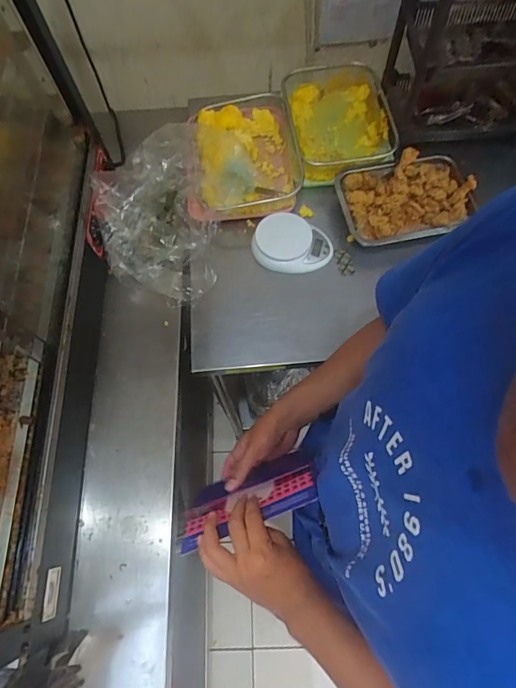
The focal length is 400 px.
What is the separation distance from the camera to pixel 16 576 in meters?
0.497

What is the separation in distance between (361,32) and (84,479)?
1.097 m

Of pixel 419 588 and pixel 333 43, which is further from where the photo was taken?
pixel 333 43

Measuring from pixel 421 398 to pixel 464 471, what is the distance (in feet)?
0.175

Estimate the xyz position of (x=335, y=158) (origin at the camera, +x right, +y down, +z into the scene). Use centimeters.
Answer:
(15.8, -37.8, 81.1)

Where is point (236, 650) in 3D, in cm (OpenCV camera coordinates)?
(-6.7, 96.2, 124.8)

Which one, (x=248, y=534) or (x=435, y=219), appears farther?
(x=435, y=219)

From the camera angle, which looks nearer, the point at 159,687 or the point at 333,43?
the point at 159,687

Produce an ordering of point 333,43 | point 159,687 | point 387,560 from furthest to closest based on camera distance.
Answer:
point 333,43
point 159,687
point 387,560

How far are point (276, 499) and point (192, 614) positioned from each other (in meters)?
0.898

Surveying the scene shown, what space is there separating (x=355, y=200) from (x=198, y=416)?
0.953 meters

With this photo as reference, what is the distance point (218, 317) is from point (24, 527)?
428 millimetres

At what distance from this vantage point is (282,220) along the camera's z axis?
0.773m

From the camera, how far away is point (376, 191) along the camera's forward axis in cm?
77.6

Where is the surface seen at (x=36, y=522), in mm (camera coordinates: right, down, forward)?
(-294, 236, 528)

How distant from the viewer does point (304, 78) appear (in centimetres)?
86.7

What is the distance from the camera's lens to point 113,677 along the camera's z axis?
1.873ft

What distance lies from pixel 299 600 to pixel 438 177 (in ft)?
2.452

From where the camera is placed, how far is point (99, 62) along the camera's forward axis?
117.3 centimetres

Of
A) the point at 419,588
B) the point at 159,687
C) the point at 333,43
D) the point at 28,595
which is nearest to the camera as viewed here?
the point at 419,588

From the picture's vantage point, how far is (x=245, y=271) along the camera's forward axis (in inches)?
30.01

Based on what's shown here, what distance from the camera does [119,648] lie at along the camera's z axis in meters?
0.585

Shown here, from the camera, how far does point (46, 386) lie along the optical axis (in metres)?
0.595
